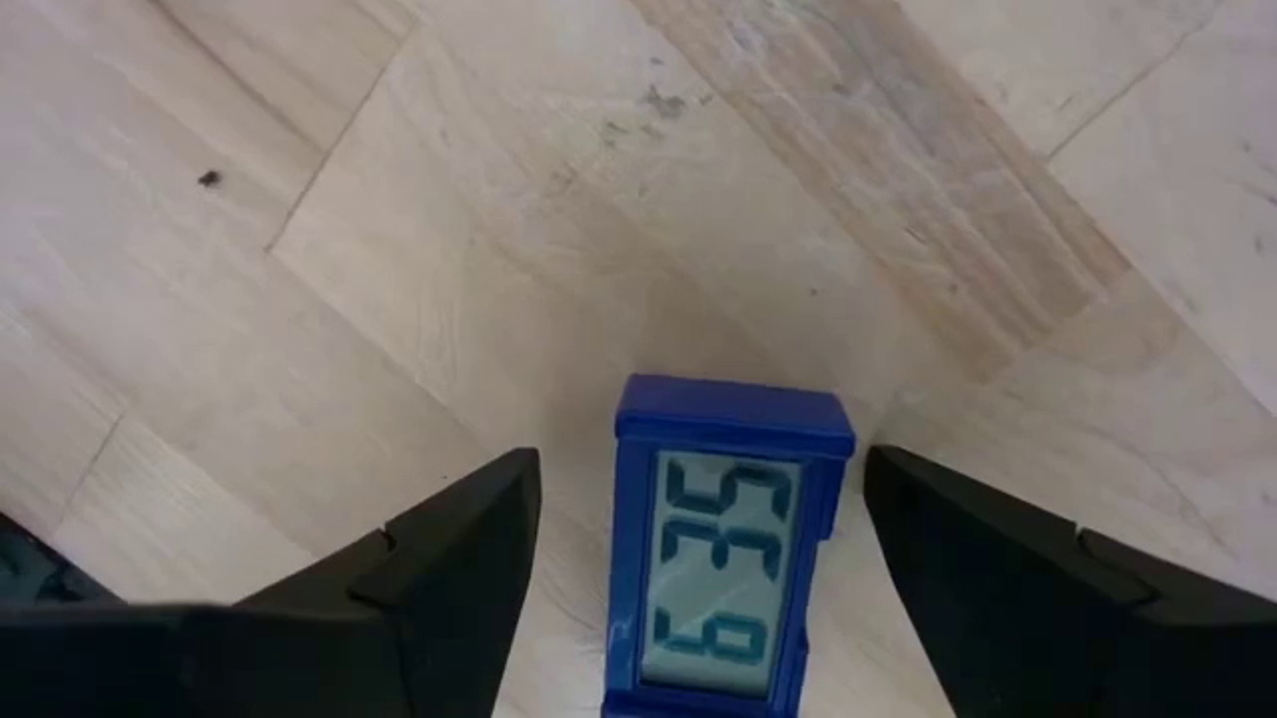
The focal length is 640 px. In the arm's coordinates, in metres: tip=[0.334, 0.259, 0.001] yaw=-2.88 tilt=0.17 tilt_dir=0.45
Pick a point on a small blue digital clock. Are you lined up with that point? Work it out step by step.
Small blue digital clock: at (729, 539)
Where the gripper would land: (702, 470)
Gap right in the image ≈ 0.005 m
Gap up in the image ≈ -0.001 m
Image right, in the arm's axes = (cos(yaw), sin(yaw)) = (cos(-2.88), sin(-2.88)) = (-0.966, -0.259)
Image up, in the arm's axes = (-sin(yaw), cos(yaw)) = (0.259, -0.966)
Move = gap right × image right + gap up × image up = 0.005 × (-0.966, -0.259) + (-0.001) × (0.259, -0.966) = (-0.005, 0.000) m
New position = tip + move = (0.334, 0.259) + (-0.005, 0.000) = (0.329, 0.259) m
Length of the move = √((-0.005)² + 0.000²) = 0.005 m
Lined up (within 0.02 m)? 0.005 < 0.02, so yes
